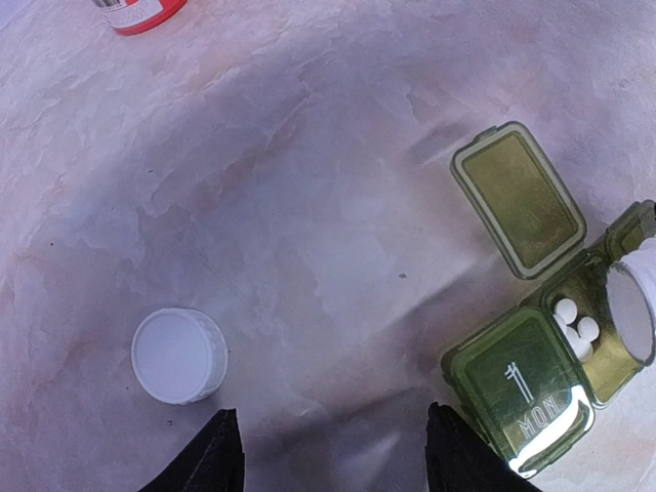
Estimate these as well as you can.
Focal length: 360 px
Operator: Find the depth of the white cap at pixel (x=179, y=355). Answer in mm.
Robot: About 97 mm from the camera.
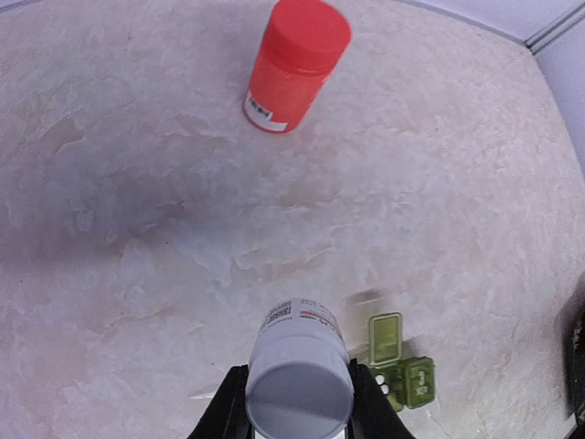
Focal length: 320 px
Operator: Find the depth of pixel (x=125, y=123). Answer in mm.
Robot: About 229 mm from the camera.
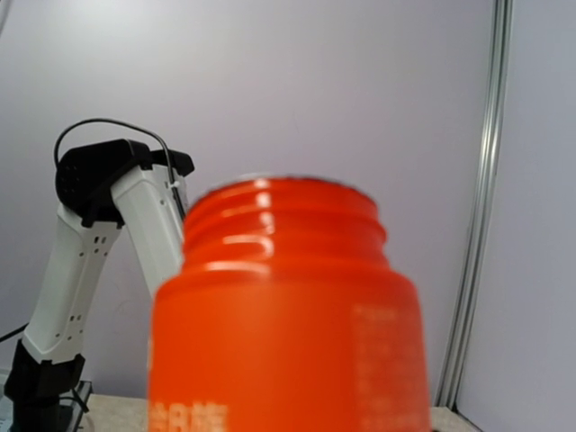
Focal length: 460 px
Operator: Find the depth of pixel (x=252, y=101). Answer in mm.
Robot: About 816 mm from the camera.
